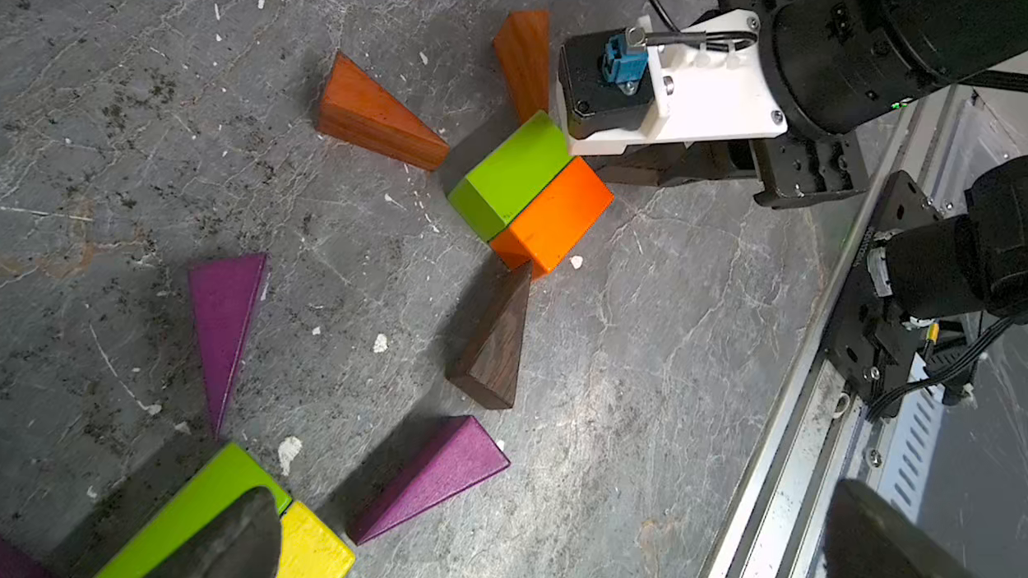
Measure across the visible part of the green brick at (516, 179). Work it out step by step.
Real size ≈ 2.9 cm
Edges: (491, 153), (534, 197)
Size in the image = √((534 - 491)² + (197 - 153)²) = 62 px
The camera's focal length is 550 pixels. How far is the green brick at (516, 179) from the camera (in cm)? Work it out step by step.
Depth = focal length × real size / size in the image = 550 × 2.9 / 62 = 25.7 cm
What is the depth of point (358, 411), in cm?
23.4
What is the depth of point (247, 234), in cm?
23.4
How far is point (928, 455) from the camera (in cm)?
39.0
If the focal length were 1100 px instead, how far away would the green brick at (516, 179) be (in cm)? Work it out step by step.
Depth = focal length × real size / size in the image = 1100 × 2.9 / 62 = 51.5 cm
